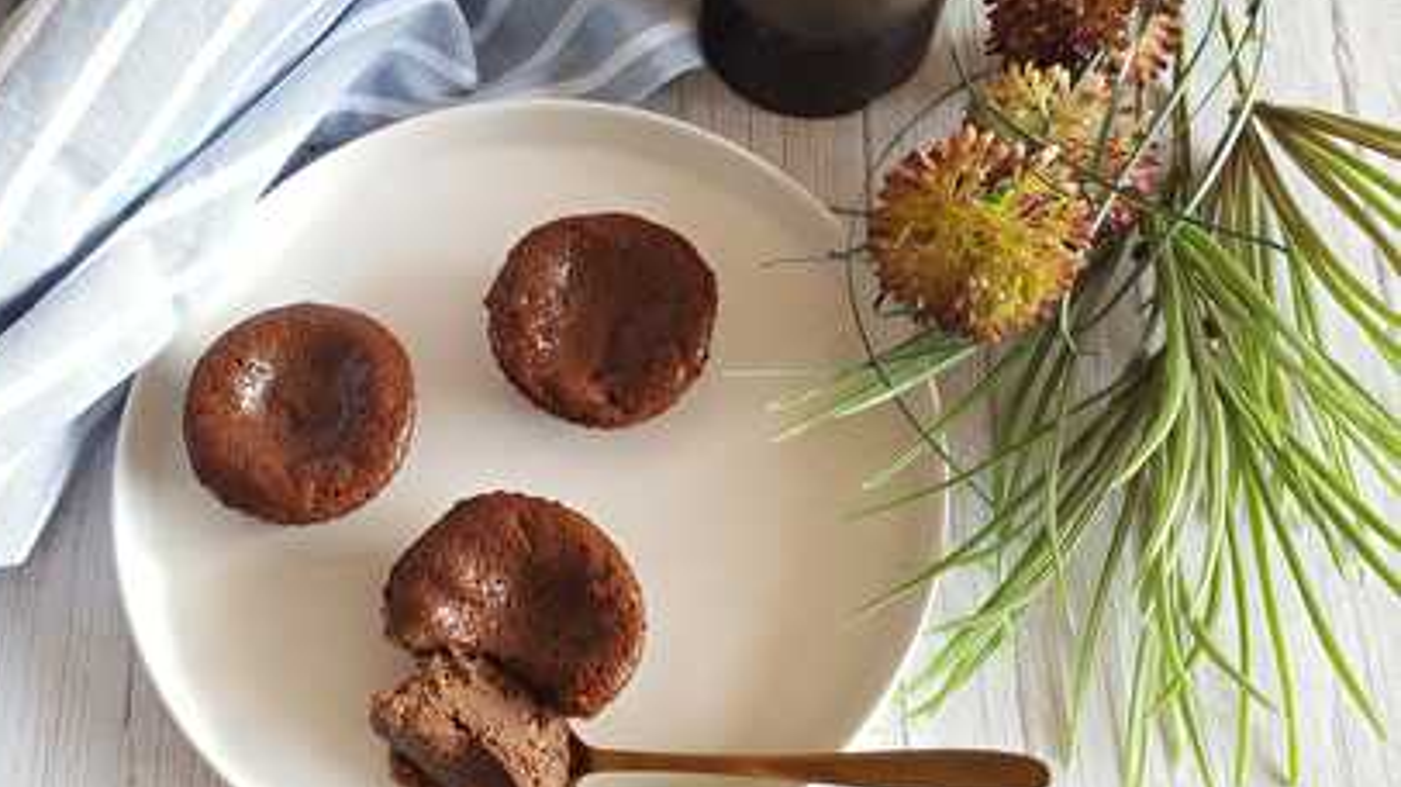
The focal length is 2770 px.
(1) How far is the moist chocolate crumb located at x=474, y=743 away from the protea flower located at x=978, y=232?
Solution: 16.2 cm
(2) I want to know how far the round dessert cake located at x=522, y=598 is from the spoon located at x=843, y=768.
Solution: 8.6 cm
(3) What is the depth value of the moist chocolate crumb located at x=474, y=743?
Solution: 63.0 cm
(4) What's the depth to the spoon located at x=843, y=768?
Solution: 63.3 cm
(5) Could you check if the round dessert cake located at x=522, y=598 is closer to the camera than 150 cm?
Solution: Yes
